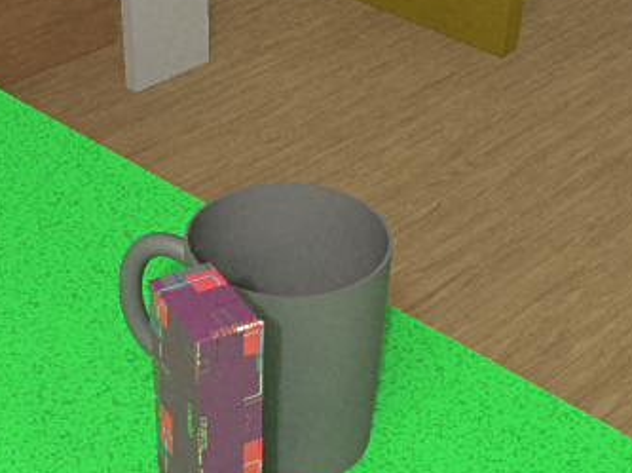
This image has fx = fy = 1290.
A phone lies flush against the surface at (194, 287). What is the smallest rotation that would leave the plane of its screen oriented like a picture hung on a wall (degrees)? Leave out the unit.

90

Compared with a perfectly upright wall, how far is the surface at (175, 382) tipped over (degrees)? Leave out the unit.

0

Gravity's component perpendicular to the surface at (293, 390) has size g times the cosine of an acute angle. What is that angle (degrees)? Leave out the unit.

89

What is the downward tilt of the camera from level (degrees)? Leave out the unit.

33

